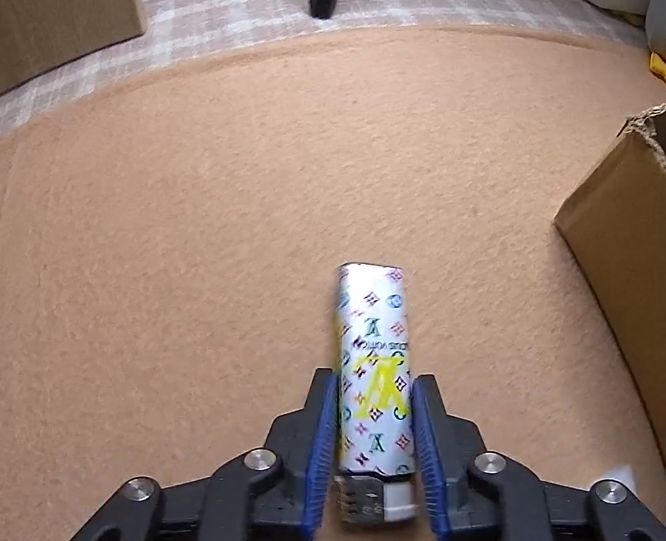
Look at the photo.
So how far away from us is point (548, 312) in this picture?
Estimated at 13.7 cm.
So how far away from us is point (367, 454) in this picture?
Estimated at 10.6 cm.
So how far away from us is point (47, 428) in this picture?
Estimated at 11.9 cm.
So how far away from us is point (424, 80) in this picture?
Estimated at 18.2 cm.
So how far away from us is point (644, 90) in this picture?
Estimated at 19.5 cm.
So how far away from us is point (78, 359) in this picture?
Estimated at 13.0 cm.
